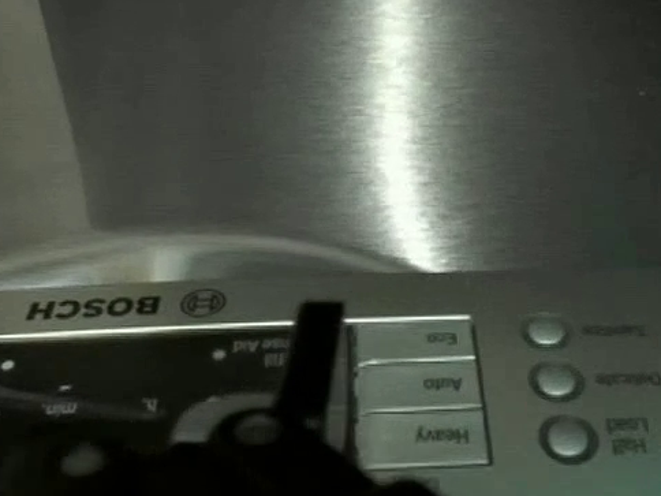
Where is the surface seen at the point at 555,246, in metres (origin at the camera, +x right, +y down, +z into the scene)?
(0.070, 0.000, 0.307)

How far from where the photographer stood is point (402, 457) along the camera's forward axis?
0.223 meters

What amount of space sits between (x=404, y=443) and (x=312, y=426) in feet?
0.342

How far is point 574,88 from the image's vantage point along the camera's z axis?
1.314 feet

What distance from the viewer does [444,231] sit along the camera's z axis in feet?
1.047

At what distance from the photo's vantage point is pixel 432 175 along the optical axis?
0.350 metres

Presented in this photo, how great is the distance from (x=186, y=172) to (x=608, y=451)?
195mm

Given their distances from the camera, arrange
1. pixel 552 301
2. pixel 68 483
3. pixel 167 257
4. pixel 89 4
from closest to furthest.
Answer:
pixel 68 483 → pixel 552 301 → pixel 167 257 → pixel 89 4

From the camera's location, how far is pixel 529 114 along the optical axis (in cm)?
38.4

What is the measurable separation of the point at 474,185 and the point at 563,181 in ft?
0.101

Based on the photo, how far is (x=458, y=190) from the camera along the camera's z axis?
1.115 ft

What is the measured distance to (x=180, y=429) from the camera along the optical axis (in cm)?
23.4

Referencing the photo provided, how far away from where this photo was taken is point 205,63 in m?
0.446

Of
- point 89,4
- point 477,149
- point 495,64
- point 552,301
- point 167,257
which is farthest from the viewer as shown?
point 89,4

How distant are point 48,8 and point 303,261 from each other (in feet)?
0.915

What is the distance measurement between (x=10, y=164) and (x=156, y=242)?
3.36 inches

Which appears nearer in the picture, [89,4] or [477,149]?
[477,149]

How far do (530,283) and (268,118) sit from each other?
165 mm

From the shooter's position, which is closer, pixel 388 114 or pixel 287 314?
pixel 287 314

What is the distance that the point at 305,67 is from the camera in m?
0.436

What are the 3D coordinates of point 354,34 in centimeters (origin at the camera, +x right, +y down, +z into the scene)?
(1.2, -9.9, 46.4)

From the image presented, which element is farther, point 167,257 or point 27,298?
point 167,257

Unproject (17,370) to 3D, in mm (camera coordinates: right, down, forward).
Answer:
(-76, 30, 252)
